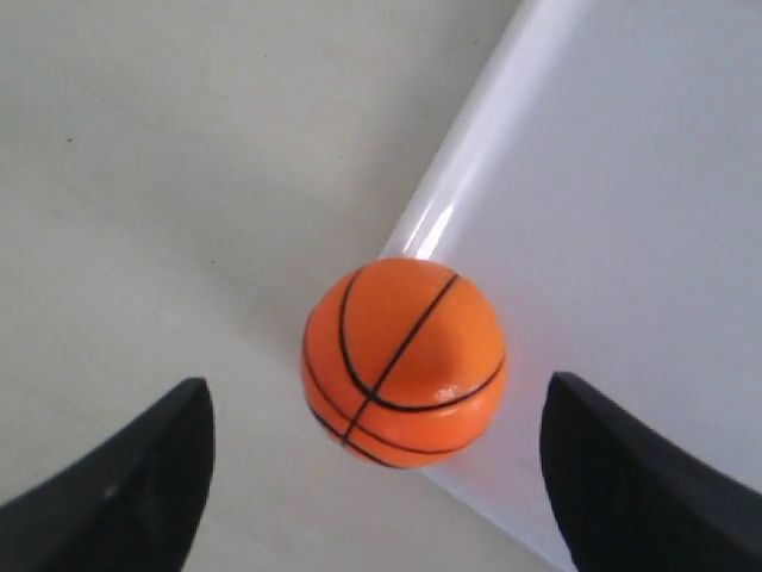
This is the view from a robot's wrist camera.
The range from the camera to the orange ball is 14 cm.
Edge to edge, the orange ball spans 5 cm.
